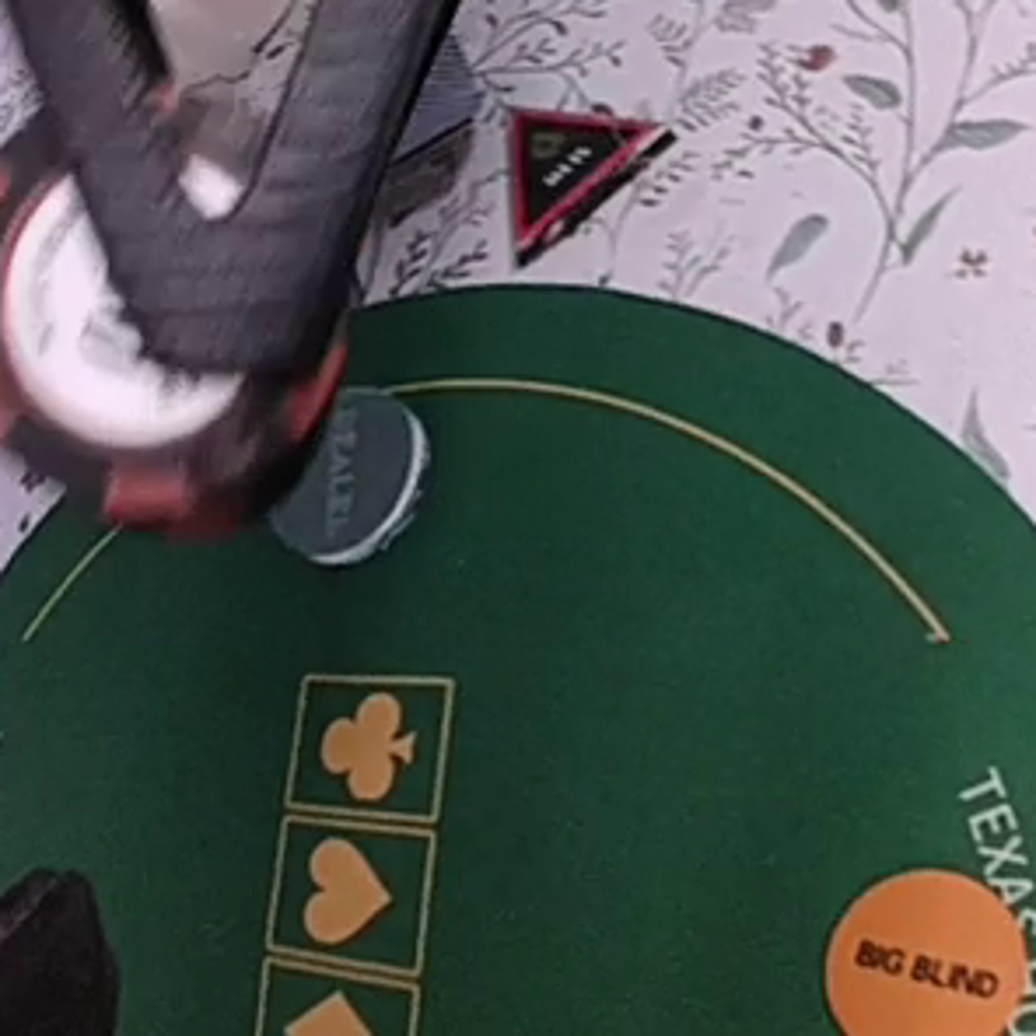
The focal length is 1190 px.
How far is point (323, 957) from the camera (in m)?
0.313
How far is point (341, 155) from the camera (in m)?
0.099
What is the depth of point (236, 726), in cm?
36.2
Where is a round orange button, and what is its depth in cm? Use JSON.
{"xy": [929, 950], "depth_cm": 24.9}
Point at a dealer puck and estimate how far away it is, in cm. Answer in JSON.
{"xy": [355, 502], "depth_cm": 37.5}
